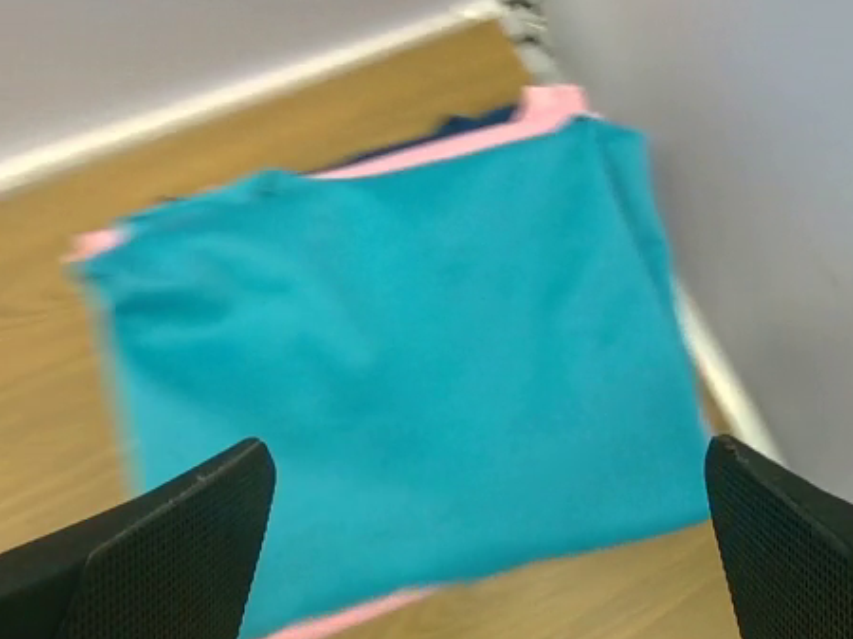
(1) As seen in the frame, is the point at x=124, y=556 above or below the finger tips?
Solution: below
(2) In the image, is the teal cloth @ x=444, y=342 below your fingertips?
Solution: no
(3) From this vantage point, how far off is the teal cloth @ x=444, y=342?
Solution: 32.9 centimetres
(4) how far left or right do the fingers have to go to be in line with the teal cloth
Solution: 2.4 centimetres to the left
